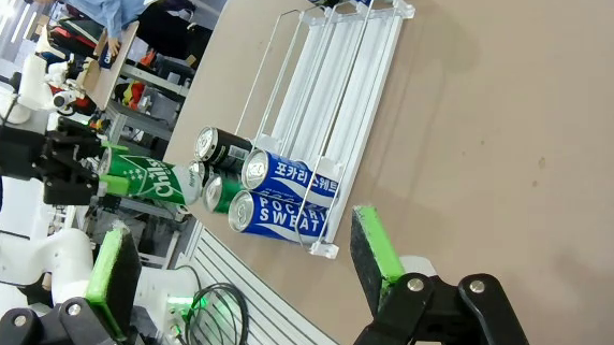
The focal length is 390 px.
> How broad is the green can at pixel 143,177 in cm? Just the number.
5
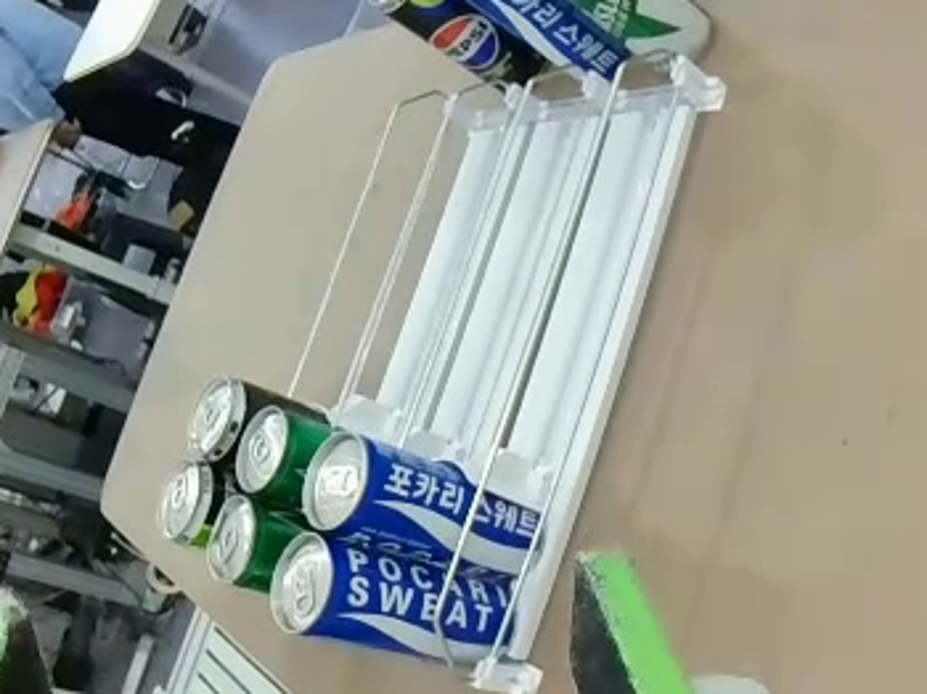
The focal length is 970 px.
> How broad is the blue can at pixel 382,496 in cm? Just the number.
5
